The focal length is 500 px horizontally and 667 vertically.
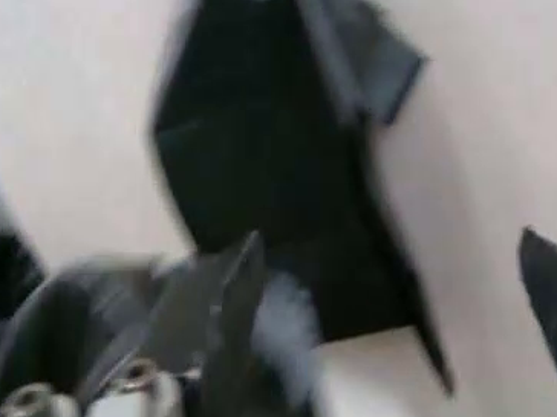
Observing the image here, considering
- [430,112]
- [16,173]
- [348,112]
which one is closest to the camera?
[348,112]

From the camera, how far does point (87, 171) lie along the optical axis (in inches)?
27.78

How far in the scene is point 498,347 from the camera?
0.521m

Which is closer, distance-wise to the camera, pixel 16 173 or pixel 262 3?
pixel 262 3

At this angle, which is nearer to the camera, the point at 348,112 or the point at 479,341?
the point at 348,112

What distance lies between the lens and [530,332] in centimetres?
49.2

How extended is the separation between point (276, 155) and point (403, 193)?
5.08 inches

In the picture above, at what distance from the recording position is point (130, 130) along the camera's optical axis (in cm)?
63.0

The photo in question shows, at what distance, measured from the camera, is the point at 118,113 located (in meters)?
0.627

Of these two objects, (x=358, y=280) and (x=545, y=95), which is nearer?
(x=545, y=95)

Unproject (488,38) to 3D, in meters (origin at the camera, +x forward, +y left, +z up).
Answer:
(0.386, -0.167, 0.102)

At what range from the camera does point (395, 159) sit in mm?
478

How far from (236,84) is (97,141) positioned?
0.914 ft

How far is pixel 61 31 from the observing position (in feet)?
1.993

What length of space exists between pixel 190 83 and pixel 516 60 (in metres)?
0.282

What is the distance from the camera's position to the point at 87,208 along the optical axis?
0.747 metres

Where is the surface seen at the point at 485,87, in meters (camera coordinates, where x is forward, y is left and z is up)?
(0.405, -0.173, 0.076)

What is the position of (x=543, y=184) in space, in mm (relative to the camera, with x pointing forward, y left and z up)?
(414, -233, 17)

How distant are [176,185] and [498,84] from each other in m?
0.307

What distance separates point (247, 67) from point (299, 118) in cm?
5.6

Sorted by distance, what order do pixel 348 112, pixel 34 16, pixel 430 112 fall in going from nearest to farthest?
pixel 348 112 → pixel 430 112 → pixel 34 16

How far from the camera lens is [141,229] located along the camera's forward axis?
0.712m

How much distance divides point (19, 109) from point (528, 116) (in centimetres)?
63.6
